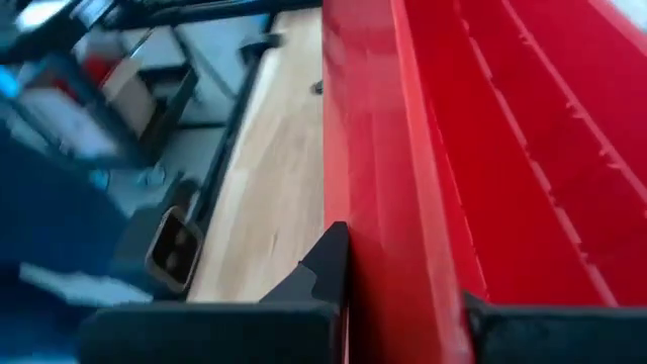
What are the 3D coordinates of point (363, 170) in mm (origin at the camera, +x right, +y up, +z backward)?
(11, 3, -90)

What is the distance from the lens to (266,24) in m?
0.48

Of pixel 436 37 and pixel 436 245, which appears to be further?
pixel 436 37

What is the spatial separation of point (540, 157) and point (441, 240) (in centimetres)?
13.6

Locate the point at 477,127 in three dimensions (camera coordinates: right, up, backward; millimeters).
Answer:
(94, 31, -197)

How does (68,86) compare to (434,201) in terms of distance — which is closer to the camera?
(434,201)

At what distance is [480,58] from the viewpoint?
205 mm

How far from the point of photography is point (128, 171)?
1612mm

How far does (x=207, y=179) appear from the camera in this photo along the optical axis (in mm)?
294

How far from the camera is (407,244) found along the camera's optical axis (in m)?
0.06

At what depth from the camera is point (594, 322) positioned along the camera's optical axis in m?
0.04

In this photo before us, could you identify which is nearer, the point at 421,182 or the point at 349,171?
the point at 421,182

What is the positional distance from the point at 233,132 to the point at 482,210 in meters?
0.24

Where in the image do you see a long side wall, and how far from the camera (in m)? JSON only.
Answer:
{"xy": [389, 243], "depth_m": 0.069}

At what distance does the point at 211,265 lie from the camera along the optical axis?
9.28 inches

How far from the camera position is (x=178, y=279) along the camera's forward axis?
0.701 feet

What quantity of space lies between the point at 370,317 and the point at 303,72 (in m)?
0.35

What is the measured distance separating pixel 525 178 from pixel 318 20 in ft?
1.27
